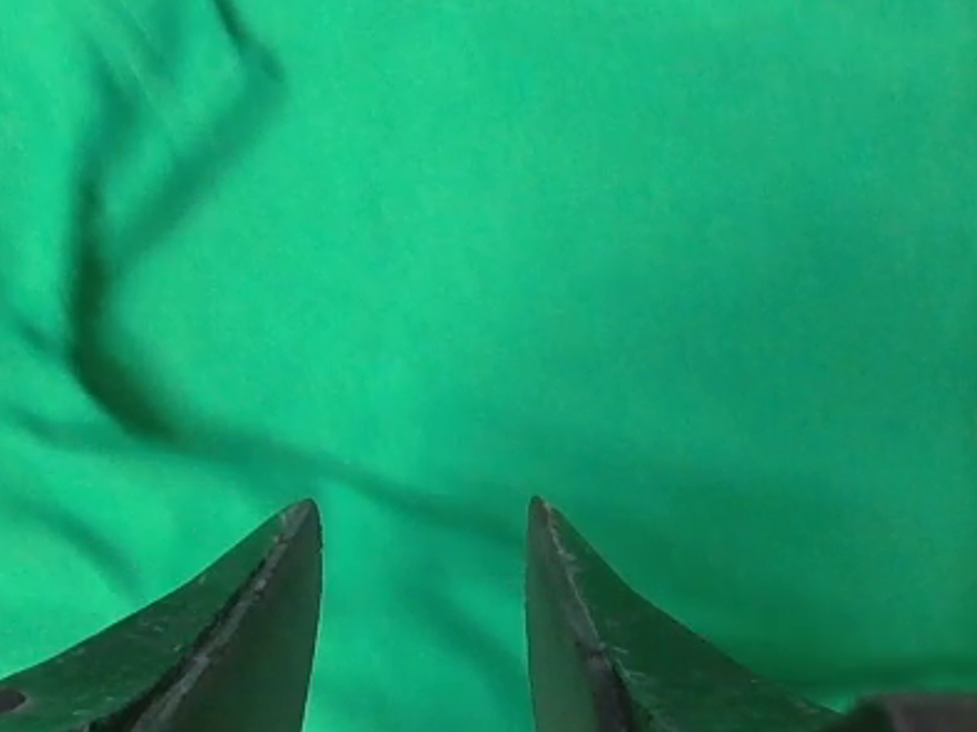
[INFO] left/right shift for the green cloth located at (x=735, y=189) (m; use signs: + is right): +0.058
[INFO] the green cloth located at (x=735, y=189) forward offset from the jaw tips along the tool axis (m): 0.068
